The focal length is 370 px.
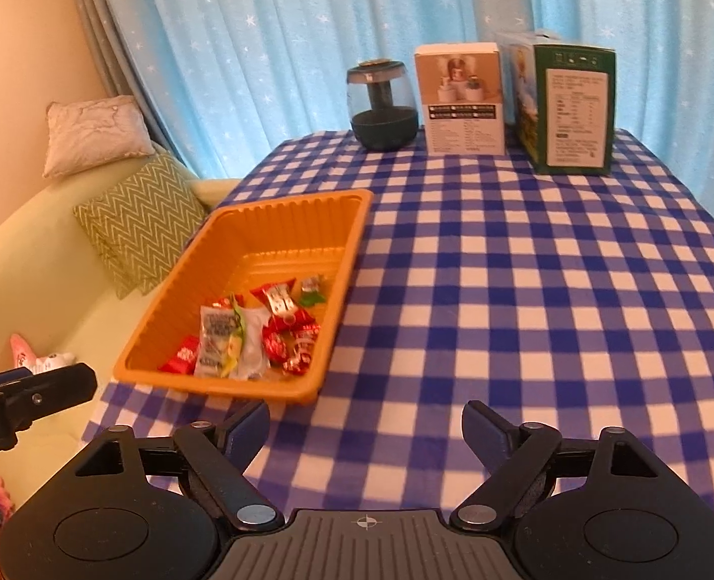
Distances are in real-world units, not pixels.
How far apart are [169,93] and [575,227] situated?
1.417 m

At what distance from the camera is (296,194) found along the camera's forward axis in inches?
23.58

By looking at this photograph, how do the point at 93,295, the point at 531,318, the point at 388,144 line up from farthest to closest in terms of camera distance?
the point at 93,295, the point at 388,144, the point at 531,318

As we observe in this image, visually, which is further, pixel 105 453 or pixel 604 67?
pixel 604 67

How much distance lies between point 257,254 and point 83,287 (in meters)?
1.022

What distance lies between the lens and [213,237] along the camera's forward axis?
1.487ft

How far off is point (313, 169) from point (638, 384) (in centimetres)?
59.9

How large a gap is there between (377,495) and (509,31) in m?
0.788

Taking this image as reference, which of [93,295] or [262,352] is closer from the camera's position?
[262,352]

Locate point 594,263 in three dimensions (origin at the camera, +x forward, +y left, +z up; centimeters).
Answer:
(35.7, -26.2, 3.4)

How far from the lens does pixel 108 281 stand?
1.163 meters

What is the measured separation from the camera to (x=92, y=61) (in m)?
1.109

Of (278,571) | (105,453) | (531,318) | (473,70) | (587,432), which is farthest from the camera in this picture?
(473,70)

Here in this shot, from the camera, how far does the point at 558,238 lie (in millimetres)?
395

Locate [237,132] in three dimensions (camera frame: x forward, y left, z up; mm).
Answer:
(1222, 426, 568)

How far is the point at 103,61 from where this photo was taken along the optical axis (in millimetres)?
1118

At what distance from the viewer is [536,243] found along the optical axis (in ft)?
1.305

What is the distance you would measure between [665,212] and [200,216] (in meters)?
1.316

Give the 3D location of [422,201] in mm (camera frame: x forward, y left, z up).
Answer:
(502, -89, 122)

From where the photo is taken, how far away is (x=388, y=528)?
5.1cm

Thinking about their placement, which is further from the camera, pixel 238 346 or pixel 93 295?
pixel 93 295

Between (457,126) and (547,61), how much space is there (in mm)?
203

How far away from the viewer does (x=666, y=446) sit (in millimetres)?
198
